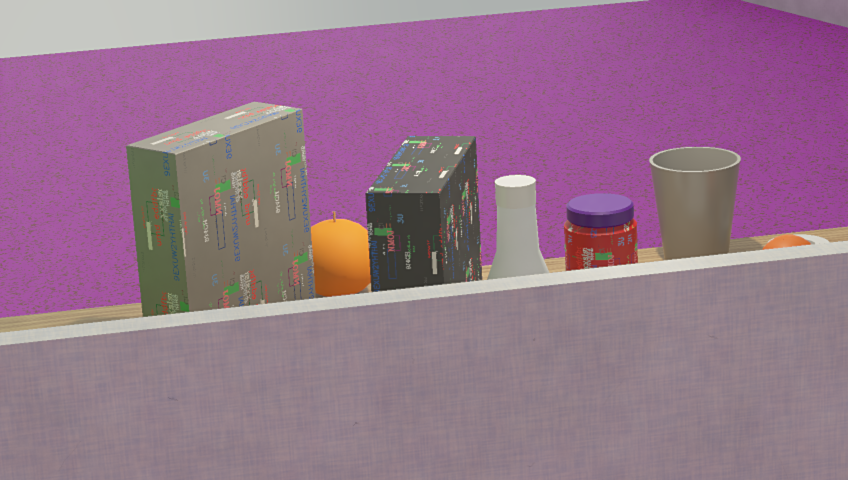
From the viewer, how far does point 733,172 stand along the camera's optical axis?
2.072 metres

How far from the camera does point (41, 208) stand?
471.7 centimetres

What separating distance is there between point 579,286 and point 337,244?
0.846m

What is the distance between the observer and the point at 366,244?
2051 mm

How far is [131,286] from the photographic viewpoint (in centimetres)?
418.7

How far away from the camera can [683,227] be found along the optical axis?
2.083m

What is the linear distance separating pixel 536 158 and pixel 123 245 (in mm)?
1001

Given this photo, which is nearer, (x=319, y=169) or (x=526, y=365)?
(x=526, y=365)

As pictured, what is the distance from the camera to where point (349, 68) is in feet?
19.077

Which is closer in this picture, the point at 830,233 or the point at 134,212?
the point at 134,212

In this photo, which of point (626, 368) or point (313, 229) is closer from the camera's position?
point (626, 368)

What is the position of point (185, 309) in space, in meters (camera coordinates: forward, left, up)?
(1.858, 0.204, -0.060)

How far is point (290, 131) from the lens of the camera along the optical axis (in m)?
1.927

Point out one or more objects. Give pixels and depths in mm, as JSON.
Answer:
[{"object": "box", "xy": [223, 212], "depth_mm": 1872}]

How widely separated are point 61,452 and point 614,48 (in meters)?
4.792

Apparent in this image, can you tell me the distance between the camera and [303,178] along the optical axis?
6.401ft

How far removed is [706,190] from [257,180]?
0.445 metres

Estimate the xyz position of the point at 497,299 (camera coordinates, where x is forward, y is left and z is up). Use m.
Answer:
(1.202, -0.041, -0.033)
